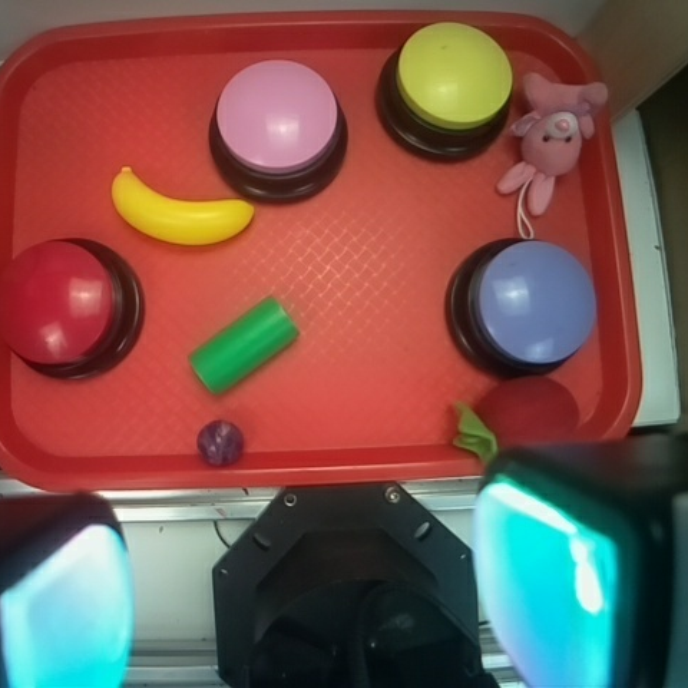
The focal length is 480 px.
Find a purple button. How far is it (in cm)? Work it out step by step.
Location: (277, 106)
Edge pixels: (217, 116), (336, 116)
Size in the image = 336 - 217 = 119 px
True size ≈ 7.0 cm
Distance = focal length · true size / size in the image = 480 · 7.0 / 119 = 28.2 cm
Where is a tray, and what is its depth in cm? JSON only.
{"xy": [89, 101], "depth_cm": 30.4}
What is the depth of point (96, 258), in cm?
26.4
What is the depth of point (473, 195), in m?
0.31
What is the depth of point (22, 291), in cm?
25.1
